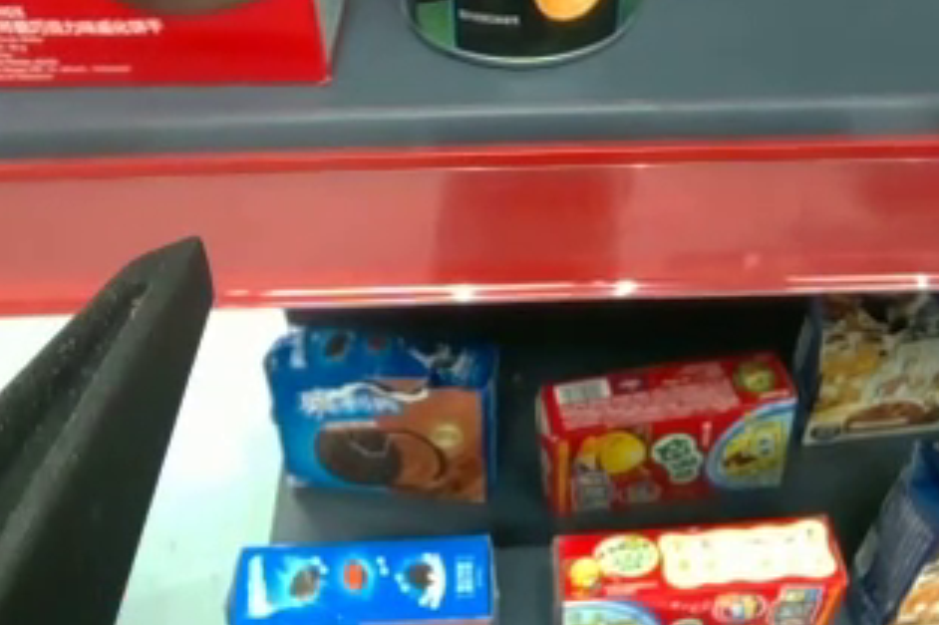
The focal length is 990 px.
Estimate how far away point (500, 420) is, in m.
0.617
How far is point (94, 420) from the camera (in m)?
0.094
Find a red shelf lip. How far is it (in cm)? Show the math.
Location: (527, 222)
Endpoints: (660, 143), (664, 293)
Apparent size = √((664 − 660)² + (293 − 143)²) = 150 px
Actual size ≈ 3.9 cm
Distance = focal length × actual size ÷ apparent size = 990 × 3.9 ÷ 150 = 25.7 cm
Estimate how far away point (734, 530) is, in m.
0.511
